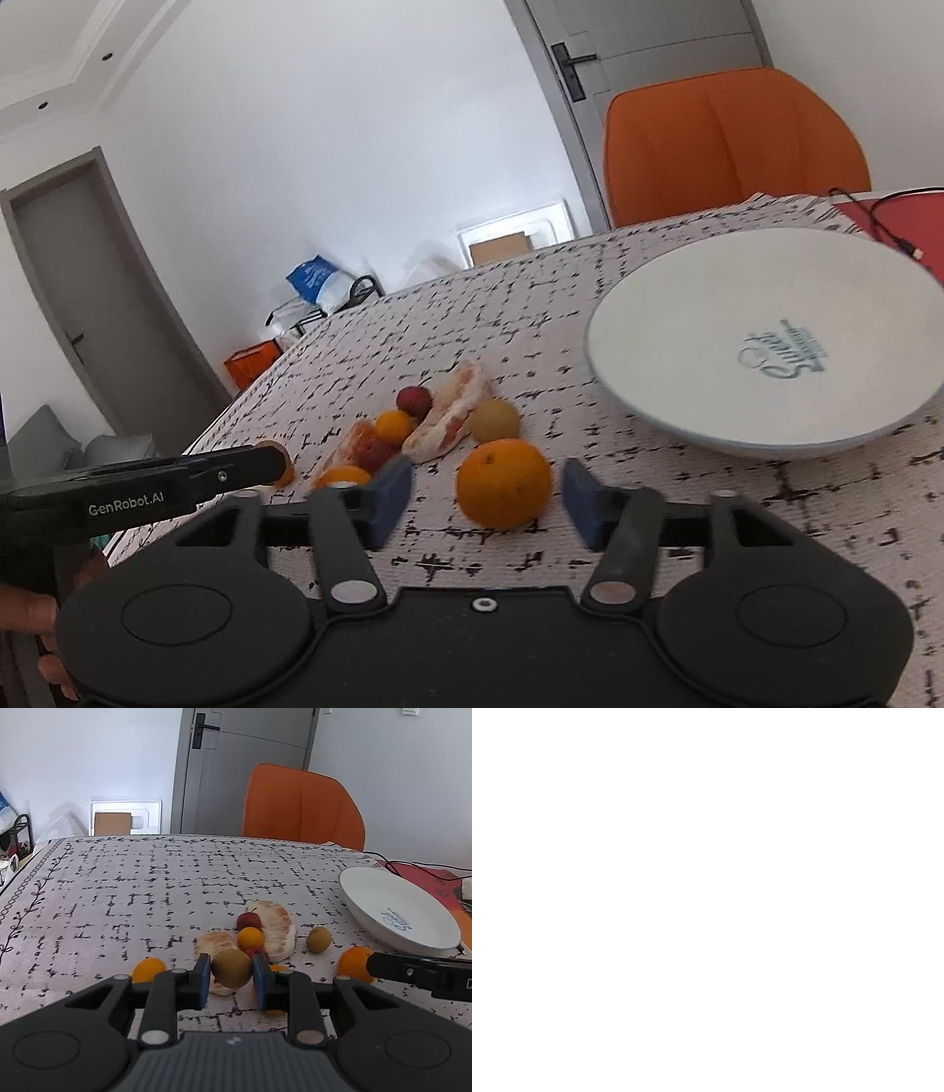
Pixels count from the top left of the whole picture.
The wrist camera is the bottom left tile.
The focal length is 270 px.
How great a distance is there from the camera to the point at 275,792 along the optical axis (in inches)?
29.38

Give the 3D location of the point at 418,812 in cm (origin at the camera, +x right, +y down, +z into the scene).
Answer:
(76.7, -36.6, 87.7)

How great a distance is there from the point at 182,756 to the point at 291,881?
141.8 cm

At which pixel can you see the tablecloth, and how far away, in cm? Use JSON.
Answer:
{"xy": [128, 887], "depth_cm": 31.3}

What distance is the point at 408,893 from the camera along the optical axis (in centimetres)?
38.4

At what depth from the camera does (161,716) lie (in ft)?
4.171

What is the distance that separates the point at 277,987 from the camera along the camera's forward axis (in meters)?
0.100

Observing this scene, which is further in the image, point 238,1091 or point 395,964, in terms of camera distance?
point 395,964

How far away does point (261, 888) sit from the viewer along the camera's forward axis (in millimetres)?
362

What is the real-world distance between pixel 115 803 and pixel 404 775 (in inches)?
63.68

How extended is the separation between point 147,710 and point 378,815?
4.688ft

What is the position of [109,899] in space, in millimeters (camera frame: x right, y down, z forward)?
(-148, -1, 285)

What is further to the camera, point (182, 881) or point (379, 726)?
point (379, 726)

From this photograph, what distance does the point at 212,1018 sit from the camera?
0.186 m

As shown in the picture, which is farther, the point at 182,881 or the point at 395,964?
the point at 182,881

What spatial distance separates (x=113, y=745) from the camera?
1.288 m

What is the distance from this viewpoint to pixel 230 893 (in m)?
0.336

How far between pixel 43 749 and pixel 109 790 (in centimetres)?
58.2

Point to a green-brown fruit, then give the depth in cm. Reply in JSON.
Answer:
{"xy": [230, 967], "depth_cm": 13.6}
